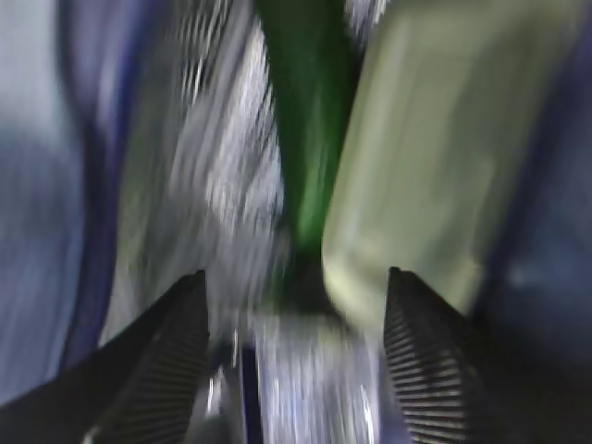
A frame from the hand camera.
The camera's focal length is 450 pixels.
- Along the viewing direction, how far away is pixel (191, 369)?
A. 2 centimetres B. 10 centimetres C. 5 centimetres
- B
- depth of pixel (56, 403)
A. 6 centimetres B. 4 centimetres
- A
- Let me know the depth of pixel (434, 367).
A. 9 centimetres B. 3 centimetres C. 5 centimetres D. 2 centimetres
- A
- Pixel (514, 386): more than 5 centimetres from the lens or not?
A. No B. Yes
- B
